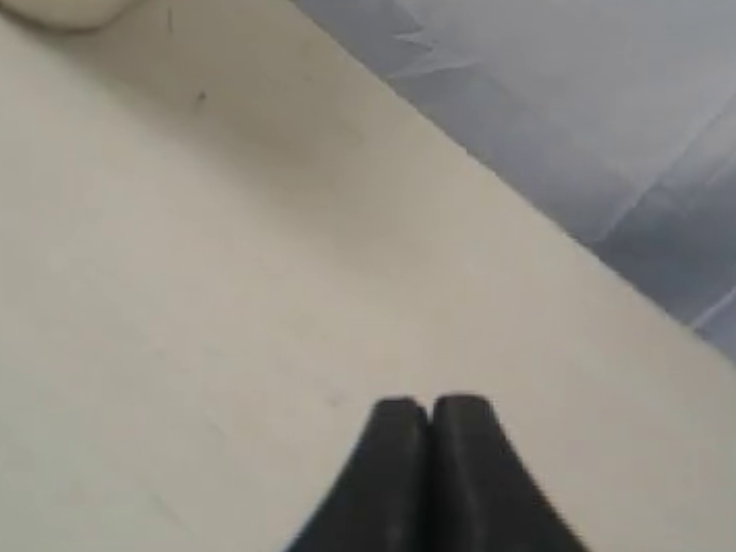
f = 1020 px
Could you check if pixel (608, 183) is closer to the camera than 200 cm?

yes

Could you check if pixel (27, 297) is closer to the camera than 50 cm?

yes

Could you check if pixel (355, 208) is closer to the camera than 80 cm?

yes

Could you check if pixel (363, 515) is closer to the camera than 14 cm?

yes

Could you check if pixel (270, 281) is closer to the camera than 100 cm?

yes

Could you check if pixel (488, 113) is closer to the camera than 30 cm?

no

